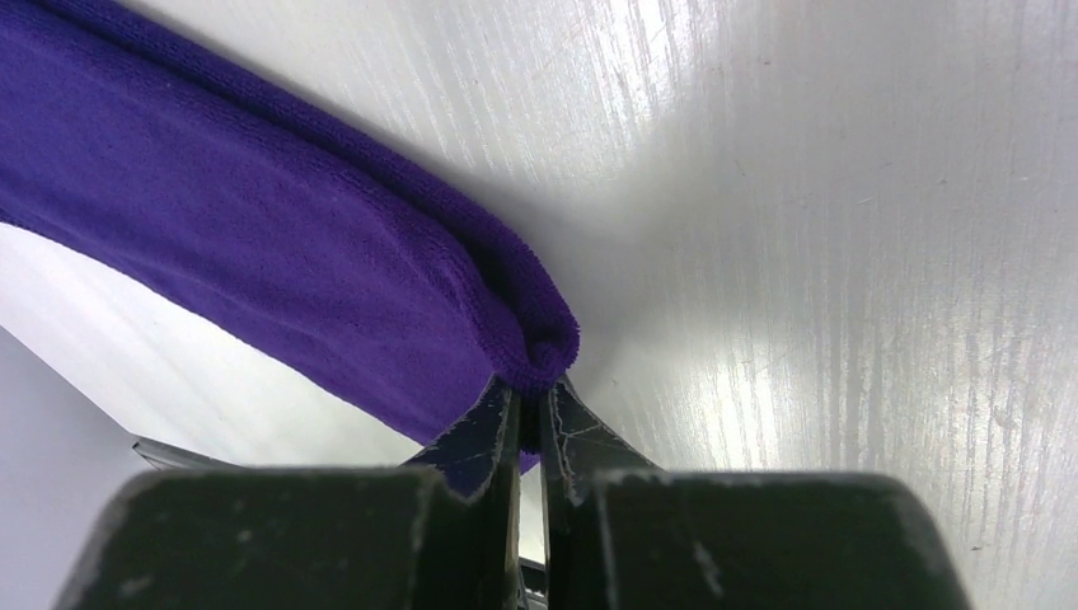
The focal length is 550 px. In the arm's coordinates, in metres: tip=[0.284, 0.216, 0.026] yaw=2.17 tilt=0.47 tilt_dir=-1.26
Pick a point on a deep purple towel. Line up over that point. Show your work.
Deep purple towel: pixel (177, 170)
Spot straight below the gripper: (559, 322)
Error right in the picture ≈ -0.126 m
Error up in the picture ≈ 0.028 m
Picture right, in the arm's axes = (cos(yaw), sin(yaw)) = (cos(2.17), sin(2.17)) = (-0.564, 0.826)
Picture up, in the arm's axes = (-sin(yaw), cos(yaw)) = (-0.826, -0.564)
Move = error right × picture right + error up × picture up = -0.126 × (-0.564, 0.826) + 0.028 × (-0.826, -0.564) = (0.048, -0.120) m
New position = tip + move = (0.284, 0.216) + (0.048, -0.120) = (0.332, 0.096) m
Distance to move = √(0.048² + (-0.120)²) = 0.129 m
Lined up already (within 0.02 m)? 0.129 ≥ 0.02, so no
